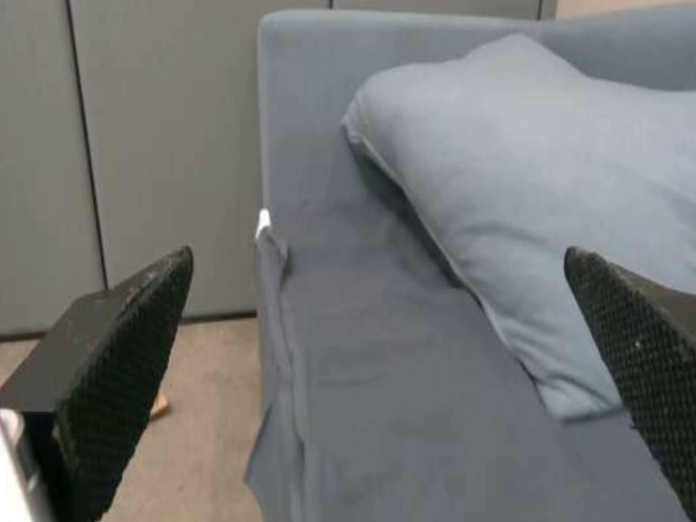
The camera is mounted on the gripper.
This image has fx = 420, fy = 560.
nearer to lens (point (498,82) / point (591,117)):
Point (591,117).
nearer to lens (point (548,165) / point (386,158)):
Point (548,165).
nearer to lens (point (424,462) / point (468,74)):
Point (424,462).
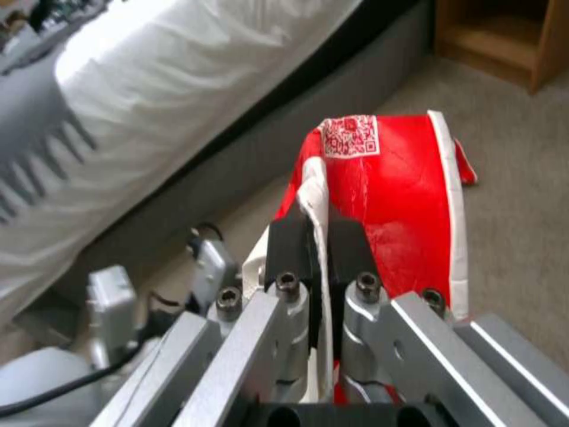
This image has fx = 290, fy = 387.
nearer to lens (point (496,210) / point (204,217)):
Point (496,210).
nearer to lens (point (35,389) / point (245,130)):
Point (35,389).
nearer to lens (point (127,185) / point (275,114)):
Point (127,185).
